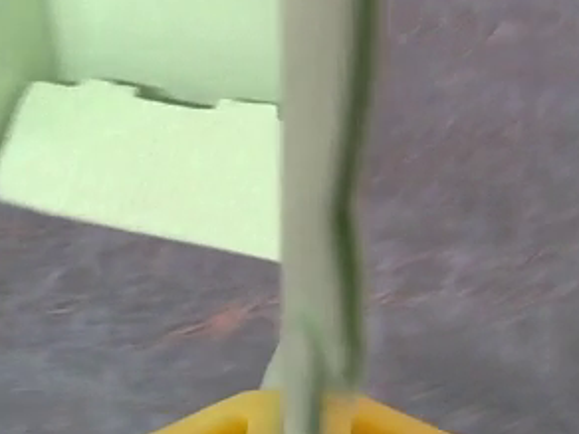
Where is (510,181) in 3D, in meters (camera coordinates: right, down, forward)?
(0.101, -0.017, 0.351)

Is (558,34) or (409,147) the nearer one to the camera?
(409,147)

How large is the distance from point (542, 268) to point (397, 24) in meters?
0.157

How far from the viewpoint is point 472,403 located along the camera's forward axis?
302 mm

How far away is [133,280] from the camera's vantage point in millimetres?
348

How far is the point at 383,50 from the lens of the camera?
15.80 inches

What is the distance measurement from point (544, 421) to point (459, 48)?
192 millimetres

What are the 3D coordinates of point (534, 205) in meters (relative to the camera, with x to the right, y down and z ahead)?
(0.109, -0.006, 0.343)

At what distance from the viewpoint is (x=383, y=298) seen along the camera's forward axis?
329mm

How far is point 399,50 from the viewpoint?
1.312 ft

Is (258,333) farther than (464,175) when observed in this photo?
No

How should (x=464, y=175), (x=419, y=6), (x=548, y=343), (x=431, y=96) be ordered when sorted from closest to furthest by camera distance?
(x=548, y=343) → (x=464, y=175) → (x=431, y=96) → (x=419, y=6)

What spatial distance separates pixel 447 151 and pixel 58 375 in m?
0.198

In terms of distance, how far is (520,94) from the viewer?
376 mm

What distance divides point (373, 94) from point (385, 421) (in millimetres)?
315

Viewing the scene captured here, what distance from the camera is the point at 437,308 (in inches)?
12.74

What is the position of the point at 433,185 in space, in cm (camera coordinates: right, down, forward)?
(6.6, -1.5, 35.5)

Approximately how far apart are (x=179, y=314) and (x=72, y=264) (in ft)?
0.192

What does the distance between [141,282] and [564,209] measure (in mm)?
189

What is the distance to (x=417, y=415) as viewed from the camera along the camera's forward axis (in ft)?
0.991

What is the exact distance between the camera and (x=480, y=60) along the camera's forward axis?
39.0cm

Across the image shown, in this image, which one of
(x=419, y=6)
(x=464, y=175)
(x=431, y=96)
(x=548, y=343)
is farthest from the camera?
(x=419, y=6)
